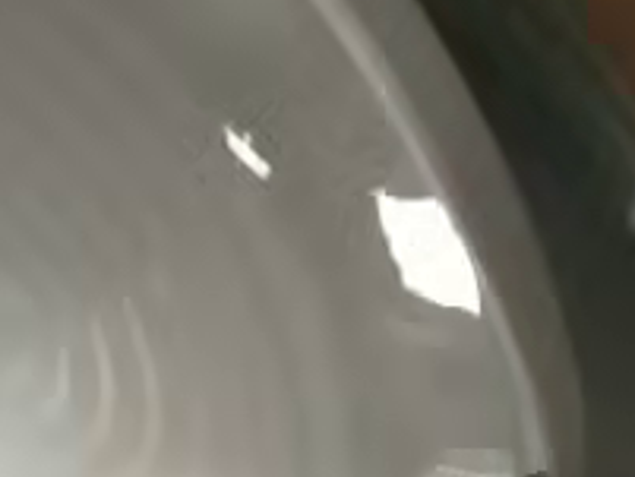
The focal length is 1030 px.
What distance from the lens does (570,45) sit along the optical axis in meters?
0.265

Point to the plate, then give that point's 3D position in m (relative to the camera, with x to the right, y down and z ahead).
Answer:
[52, 222], at (-0.037, -0.003, 0.164)

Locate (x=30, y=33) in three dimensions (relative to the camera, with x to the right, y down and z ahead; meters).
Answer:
(-0.038, -0.029, 0.153)

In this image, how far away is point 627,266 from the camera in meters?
0.271

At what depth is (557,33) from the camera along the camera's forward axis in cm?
26.6

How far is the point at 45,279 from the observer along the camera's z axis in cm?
16.9

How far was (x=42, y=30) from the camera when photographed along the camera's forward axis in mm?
151

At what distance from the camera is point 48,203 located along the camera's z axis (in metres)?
0.163

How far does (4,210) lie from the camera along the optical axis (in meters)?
0.168

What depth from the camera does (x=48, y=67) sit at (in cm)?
15.4
